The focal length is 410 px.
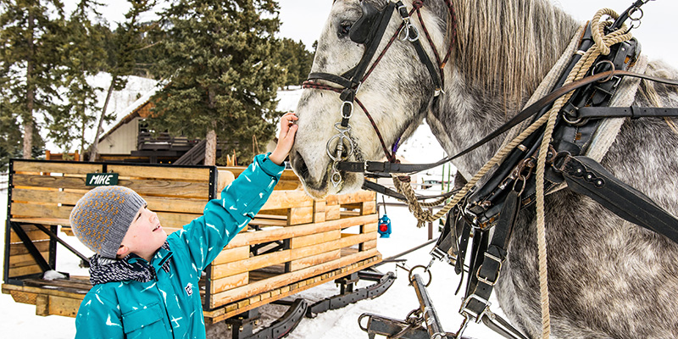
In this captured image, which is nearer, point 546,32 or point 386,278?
point 546,32

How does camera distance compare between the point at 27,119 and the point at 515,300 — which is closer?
the point at 515,300

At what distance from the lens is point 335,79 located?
165 centimetres

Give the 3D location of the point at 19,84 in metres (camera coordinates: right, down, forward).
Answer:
(-15.41, -4.10, 19.78)

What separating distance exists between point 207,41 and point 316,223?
669 inches

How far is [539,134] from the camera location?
1.40m

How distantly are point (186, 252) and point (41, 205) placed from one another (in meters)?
3.09

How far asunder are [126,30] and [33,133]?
6.93 m

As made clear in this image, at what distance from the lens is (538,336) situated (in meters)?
1.50

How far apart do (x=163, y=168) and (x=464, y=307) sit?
274 centimetres

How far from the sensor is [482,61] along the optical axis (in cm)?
162

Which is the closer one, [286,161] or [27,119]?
[286,161]

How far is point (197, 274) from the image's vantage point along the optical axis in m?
1.73

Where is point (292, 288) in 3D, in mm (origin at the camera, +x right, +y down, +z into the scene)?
(-448, 1154, 3980)

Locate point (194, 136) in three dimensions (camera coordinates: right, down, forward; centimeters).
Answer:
(-680, -154, 1933)

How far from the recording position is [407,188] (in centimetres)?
183

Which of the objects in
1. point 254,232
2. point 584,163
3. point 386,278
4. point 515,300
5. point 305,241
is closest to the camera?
point 584,163

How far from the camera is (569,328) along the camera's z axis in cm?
137

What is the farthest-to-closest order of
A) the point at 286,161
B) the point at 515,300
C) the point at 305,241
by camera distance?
the point at 305,241 → the point at 286,161 → the point at 515,300

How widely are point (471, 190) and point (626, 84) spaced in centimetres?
64

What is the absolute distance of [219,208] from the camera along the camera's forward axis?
6.02 ft

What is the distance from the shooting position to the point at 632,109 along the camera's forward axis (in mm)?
1289

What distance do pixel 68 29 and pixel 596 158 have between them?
2429cm
